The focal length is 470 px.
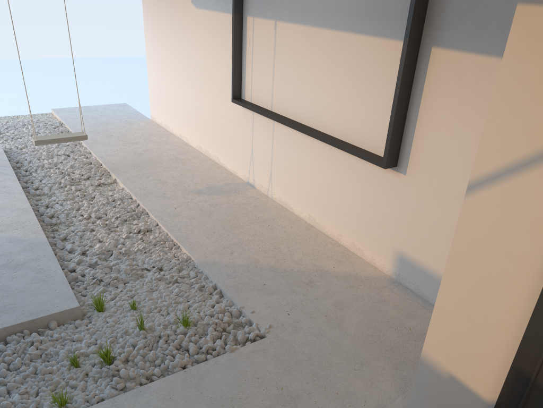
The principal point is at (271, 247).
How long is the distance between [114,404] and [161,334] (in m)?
0.49

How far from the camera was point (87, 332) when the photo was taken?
2.59 meters

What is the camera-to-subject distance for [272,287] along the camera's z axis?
305 centimetres

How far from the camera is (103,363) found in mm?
2407

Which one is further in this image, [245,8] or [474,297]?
[245,8]

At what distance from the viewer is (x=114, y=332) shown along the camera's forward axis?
263cm

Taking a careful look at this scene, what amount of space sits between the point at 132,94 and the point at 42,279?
9051 mm

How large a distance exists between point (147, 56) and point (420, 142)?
14.7 feet

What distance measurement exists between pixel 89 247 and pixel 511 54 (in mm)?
2985

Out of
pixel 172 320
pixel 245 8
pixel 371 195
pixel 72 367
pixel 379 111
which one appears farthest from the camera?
pixel 245 8

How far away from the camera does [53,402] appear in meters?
2.19

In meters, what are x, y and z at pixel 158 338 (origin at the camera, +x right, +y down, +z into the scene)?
(-0.62, 0.49, 2.57)

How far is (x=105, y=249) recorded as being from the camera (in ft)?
11.0

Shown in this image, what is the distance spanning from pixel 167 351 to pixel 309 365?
0.75 m

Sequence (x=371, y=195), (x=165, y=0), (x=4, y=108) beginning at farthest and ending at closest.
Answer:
(x=4, y=108) > (x=165, y=0) > (x=371, y=195)

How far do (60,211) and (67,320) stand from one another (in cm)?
157

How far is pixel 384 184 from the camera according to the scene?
308cm

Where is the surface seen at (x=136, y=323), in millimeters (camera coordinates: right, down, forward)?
(-773, 427, 2672)

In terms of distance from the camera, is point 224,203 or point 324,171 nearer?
point 324,171

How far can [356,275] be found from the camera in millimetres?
3231

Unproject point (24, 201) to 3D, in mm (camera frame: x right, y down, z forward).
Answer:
(-2025, -383, 3841)

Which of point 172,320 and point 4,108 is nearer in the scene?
point 172,320

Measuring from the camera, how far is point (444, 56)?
2503 mm
